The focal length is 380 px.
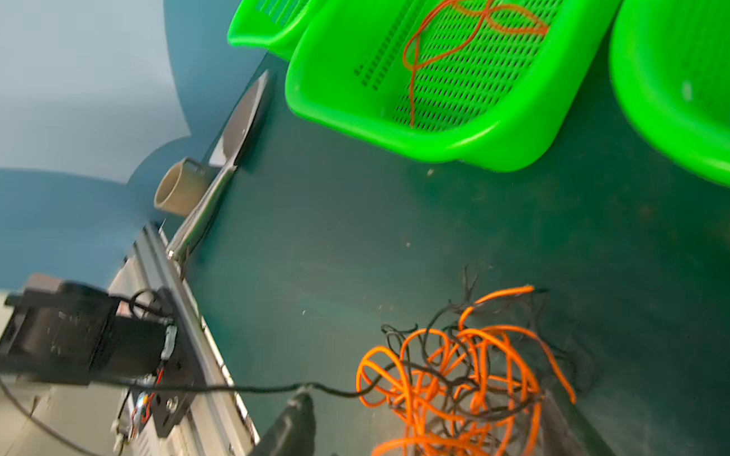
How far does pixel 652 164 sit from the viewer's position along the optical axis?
0.20 meters

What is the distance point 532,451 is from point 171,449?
1.269ft

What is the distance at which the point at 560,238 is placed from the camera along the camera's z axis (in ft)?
0.75

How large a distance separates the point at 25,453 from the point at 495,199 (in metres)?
0.85

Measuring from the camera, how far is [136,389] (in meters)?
0.49

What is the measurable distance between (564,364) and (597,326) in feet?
0.09

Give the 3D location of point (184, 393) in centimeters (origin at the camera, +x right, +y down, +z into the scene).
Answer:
(-18.9, 16.4, 44.8)

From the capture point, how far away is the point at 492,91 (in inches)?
11.92

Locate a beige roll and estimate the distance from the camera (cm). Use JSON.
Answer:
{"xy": [181, 187], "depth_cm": 58.6}

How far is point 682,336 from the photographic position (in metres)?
0.17

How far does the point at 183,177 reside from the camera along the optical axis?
1.920 feet

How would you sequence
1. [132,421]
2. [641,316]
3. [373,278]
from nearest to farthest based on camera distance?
[641,316] → [373,278] → [132,421]

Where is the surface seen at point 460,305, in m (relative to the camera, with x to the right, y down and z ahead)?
(0.070, 0.050, 0.263)

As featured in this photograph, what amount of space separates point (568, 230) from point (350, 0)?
0.953 ft

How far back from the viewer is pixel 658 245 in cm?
19.1

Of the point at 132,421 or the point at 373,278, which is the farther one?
the point at 132,421

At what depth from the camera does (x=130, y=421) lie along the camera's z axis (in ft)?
1.68

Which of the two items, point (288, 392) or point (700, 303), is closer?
point (700, 303)
